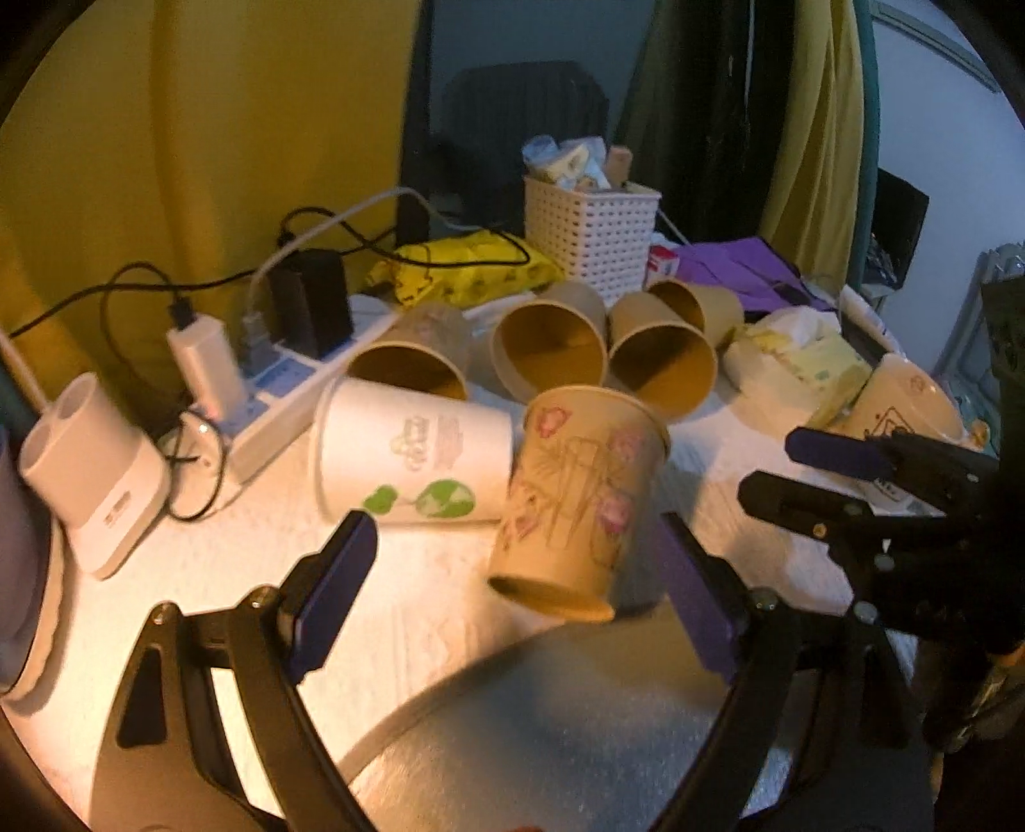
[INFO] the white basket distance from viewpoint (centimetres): 29.4
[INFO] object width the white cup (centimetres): 8.4
